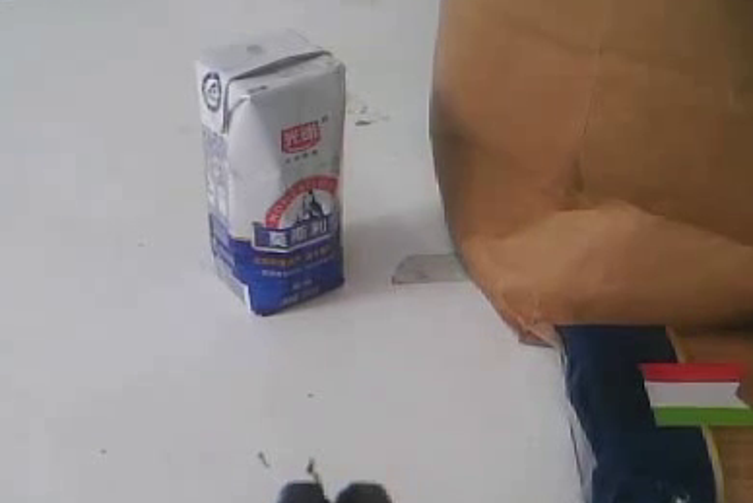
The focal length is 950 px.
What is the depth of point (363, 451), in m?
0.333
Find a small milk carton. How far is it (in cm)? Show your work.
Location: (276, 173)
Opposite edges: (267, 37), (289, 308)
Size in pixels = √((289 − 267)² + (308 − 37)²) = 272 px
Actual size ≈ 10.7 cm
Depth = focal length × actual size / size in pixels = 950 × 10.7 / 272 = 37.4 cm
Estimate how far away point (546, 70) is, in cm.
32.7
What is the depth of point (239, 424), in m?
0.343
